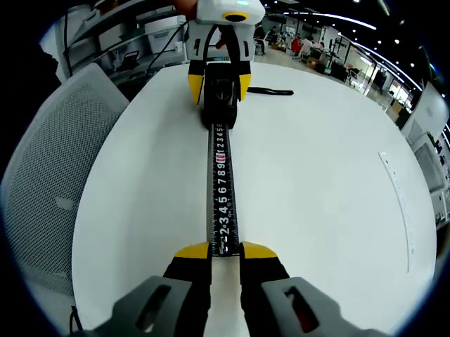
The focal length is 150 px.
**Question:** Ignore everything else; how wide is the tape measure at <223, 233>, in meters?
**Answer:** Approximately 0.023 m.

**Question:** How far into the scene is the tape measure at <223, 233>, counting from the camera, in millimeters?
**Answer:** Approximately 117 mm.

